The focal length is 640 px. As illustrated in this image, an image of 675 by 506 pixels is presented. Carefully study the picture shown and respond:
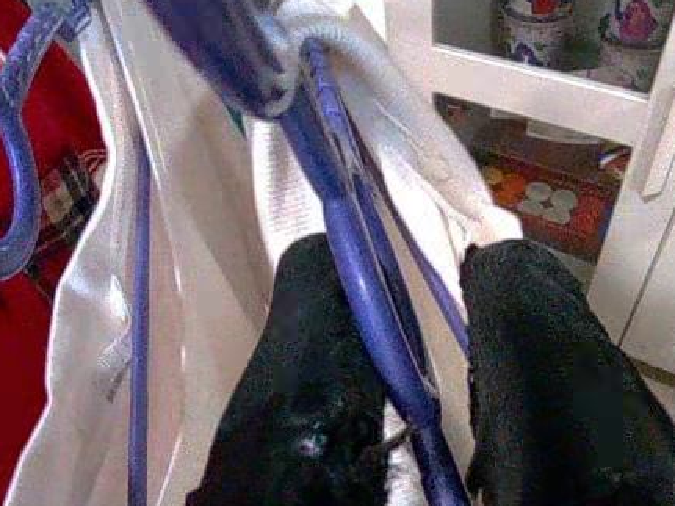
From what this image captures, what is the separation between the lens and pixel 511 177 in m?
0.971

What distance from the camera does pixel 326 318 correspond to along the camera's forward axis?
73 mm

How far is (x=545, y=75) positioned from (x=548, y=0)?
0.087 m

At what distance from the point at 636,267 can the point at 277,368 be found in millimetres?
811

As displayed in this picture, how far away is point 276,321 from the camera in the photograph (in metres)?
0.074

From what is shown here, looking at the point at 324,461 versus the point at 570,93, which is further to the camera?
the point at 570,93

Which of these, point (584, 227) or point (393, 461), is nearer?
point (393, 461)

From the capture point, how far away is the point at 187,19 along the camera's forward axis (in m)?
0.060

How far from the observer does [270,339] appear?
0.073 meters

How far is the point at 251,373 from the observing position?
7.0cm

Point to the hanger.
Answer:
(357, 293)

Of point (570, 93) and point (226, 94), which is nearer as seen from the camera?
point (226, 94)

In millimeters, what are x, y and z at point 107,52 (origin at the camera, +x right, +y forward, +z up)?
(-73, 201, 64)

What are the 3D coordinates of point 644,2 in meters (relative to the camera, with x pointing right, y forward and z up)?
(0.304, 0.595, 0.248)

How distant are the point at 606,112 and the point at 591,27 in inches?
3.90

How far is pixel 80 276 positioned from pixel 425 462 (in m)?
0.134

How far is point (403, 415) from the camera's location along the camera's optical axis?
0.074m

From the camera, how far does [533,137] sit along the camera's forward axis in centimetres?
87.9
